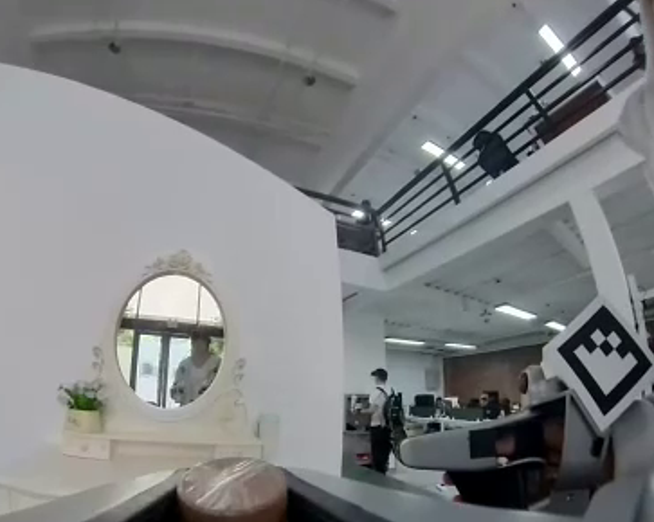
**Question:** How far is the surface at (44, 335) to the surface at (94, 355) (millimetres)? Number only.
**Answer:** 238

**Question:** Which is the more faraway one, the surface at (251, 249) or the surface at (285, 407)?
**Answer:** surface at (251, 249)

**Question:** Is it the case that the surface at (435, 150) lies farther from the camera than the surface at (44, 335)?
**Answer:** Yes

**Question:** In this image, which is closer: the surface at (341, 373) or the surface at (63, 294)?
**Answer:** surface at (63, 294)

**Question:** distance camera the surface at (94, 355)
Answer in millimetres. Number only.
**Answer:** 713

